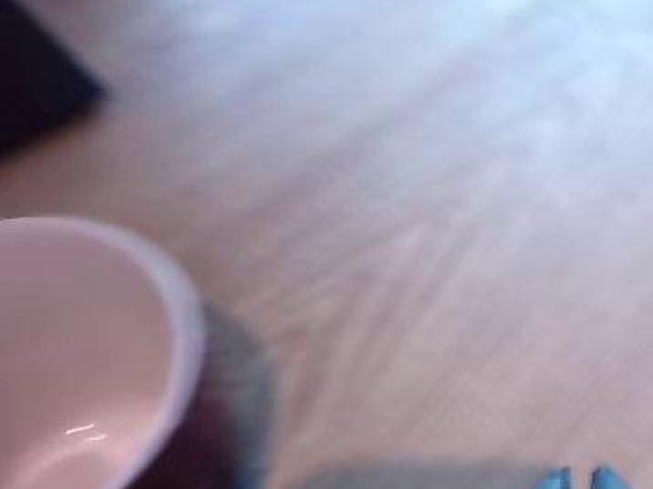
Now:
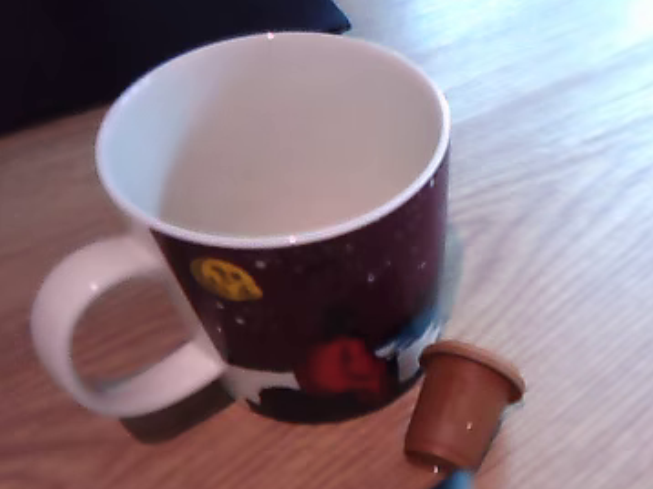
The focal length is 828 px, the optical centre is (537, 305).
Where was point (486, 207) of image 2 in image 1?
[296, 312]
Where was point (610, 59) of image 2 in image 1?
[419, 88]
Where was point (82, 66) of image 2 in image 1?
out of view
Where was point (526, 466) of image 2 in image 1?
out of view
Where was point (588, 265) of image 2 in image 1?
[419, 369]
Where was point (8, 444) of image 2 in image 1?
out of view
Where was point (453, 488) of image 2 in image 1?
on the gripper
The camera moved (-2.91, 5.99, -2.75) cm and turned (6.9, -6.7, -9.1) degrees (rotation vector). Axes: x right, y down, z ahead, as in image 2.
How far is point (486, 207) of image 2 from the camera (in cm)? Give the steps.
Same point in image 1: (296, 312)
Lens distortion: small
Corrected for the turn = (296, 312) rotated by (-6.9, 6.7, 9.1) degrees = (391, 380)
Disparity in y = 380 - 207 = 173 px
Pixels from centre = 380 - 305 = 75 px
Depth = (focal length * move down - pixels from centre * move ahead) / disparity = (828 * 5.99 - 75 * (-2.75)) / 173 = (4959.72 - (-206.25)) / 173 = 5165.97 / 173 = 29.9 cm
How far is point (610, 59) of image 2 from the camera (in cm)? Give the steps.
Same point in image 1: (419, 88)
Lens distortion: small
Corrected for the turn = (419, 88) rotated by (-6.9, 6.7, 9.1) degrees = (545, 185)
Disparity in y = 185 - 59 = 126 px
Pixels from centre = 185 - 305 = -120 px
Depth = (focal length * move down - pixels from centre * move ahead) / disparity = (828 * 5.99 - (-120) * (-2.75)) / 126 = (4959.72 - 330) / 126 = 4629.72 / 126 = 36.7 cm
